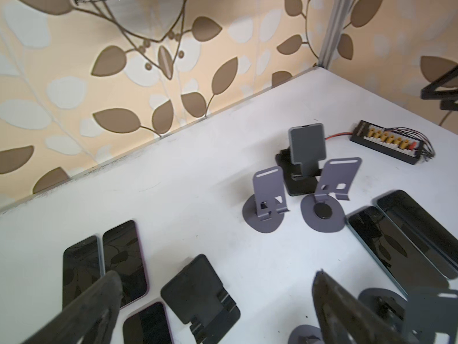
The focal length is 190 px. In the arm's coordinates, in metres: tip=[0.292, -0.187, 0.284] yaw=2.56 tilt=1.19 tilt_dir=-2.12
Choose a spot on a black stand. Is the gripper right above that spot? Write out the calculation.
Black stand: pixel (198, 287)
Spot straight below the gripper: (231, 329)
Gap right in the image: about -0.039 m
Gap up in the image: about 0.035 m
Image right, in the arm's axes = (cos(yaw), sin(yaw)) = (cos(2.56), sin(2.56)) = (-0.836, 0.549)
Image up, in the arm's axes = (-sin(yaw), cos(yaw)) = (-0.549, -0.836)
Move = gap right * image right + gap up * image up = -0.039 * (-0.836, 0.549) + 0.035 * (-0.549, -0.836) = (0.013, -0.051) m
New position = tip + move = (0.292, -0.187) + (0.013, -0.051) = (0.305, -0.238) m
Distance to move = sqrt(0.013^2 + (-0.051)^2) = 0.053 m
Lined up (within 0.02 m)? 0.053 >= 0.02, so no
